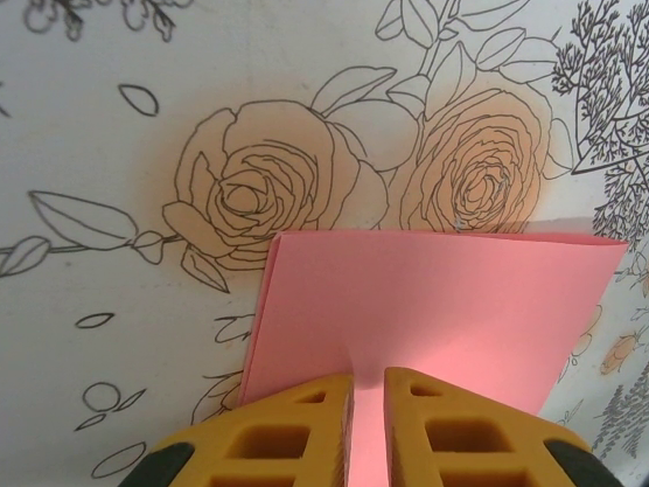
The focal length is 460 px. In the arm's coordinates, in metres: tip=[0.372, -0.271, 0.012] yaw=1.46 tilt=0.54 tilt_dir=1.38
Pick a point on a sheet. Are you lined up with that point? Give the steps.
Sheet: at (456, 313)
Where the gripper would land: (362, 385)
Gap right in the image ≈ 0.024 m
Gap up in the image ≈ 0.010 m
Image right, in the arm's axes = (cos(yaw), sin(yaw)) = (cos(1.46), sin(1.46)) = (0.111, 0.994)
Image up, in the arm's axes = (-sin(yaw), cos(yaw)) = (-0.994, 0.111)
Move = gap right * image right + gap up * image up = 0.024 * (0.111, 0.994) + 0.010 * (-0.994, 0.111) = (-0.007, 0.025) m
Goal = tip + move = (0.372, -0.271) + (-0.007, 0.025) = (0.365, -0.246) m
Distance to move = sqrt((-0.007)^2 + 0.025^2) = 0.026 m
Lined up (within 0.02 m)? 0.026 >= 0.02, so no
